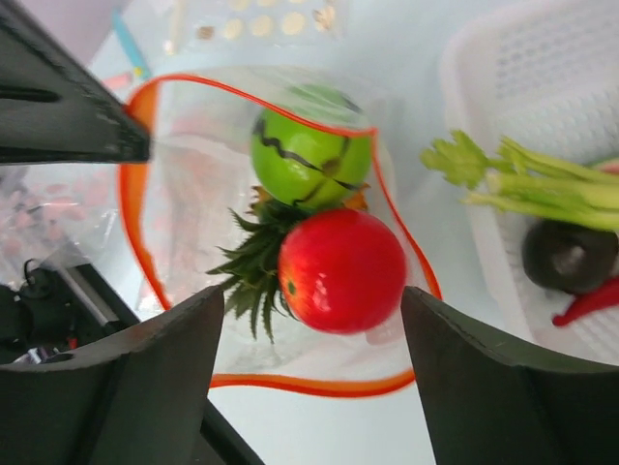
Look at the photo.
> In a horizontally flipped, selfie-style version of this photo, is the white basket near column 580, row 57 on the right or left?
left
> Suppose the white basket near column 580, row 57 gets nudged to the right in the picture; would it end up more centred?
no
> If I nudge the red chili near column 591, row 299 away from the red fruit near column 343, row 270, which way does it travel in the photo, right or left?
right
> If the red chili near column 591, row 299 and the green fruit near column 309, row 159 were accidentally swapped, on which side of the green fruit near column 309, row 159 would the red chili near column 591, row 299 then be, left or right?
left
